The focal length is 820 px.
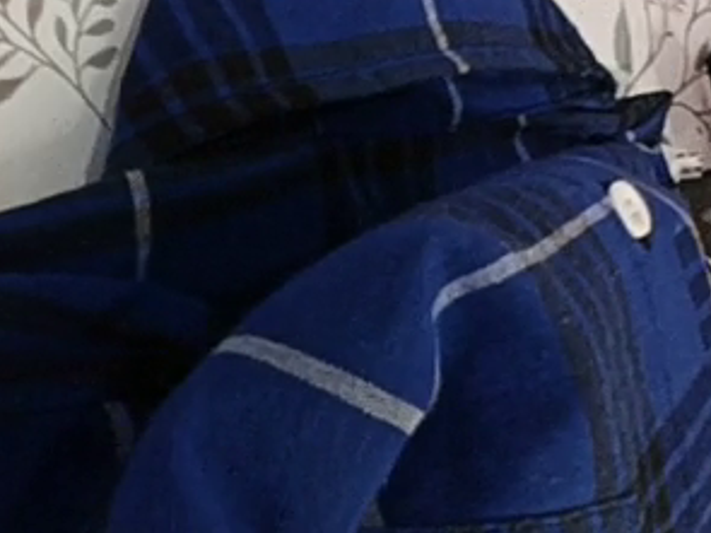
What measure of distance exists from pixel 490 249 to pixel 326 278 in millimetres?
27

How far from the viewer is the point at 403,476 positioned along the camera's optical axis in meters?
0.122

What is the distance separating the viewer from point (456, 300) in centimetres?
12.0

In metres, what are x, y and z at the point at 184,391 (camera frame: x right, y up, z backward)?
(-0.022, -0.017, -0.106)

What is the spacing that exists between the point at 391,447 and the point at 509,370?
0.030m

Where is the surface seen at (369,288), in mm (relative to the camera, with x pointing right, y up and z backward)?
(2, -3, -114)

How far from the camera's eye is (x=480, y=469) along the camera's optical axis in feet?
0.405

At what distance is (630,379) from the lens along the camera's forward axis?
0.471ft

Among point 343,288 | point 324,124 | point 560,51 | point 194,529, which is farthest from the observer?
point 560,51

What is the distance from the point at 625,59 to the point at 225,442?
24.4 cm

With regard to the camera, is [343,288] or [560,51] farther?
[560,51]

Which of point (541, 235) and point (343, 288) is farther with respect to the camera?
point (541, 235)

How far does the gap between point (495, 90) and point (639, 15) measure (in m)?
0.144

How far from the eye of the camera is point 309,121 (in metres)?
0.162

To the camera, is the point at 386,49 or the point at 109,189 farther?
the point at 386,49

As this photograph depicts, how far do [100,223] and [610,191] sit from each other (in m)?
0.099

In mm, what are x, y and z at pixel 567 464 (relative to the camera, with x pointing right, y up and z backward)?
(34, -31, -126)

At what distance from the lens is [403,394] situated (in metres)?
0.107

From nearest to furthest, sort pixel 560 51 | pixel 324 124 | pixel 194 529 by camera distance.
pixel 194 529, pixel 324 124, pixel 560 51

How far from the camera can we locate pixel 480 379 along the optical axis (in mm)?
126

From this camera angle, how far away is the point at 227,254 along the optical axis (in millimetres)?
150

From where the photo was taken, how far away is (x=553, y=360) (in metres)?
0.127
